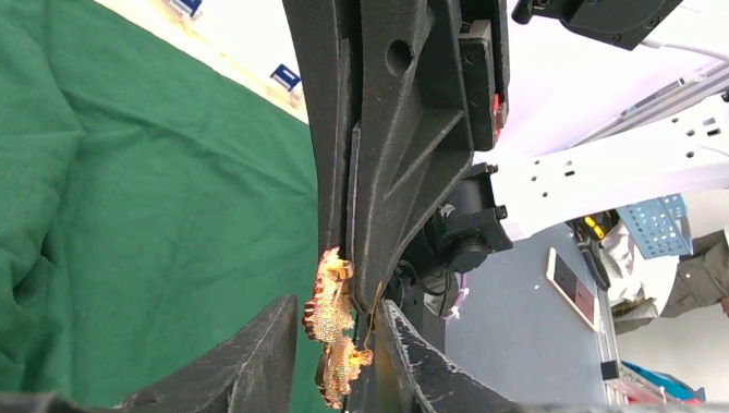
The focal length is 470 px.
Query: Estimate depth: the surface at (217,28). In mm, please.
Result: 477 mm
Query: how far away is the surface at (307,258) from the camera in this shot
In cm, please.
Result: 45.9 cm
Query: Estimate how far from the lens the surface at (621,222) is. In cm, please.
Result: 122.3 cm
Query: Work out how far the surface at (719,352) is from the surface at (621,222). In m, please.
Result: 1.355 m
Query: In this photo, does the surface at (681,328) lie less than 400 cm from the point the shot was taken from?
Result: Yes
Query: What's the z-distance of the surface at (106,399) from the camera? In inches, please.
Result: 11.6 in
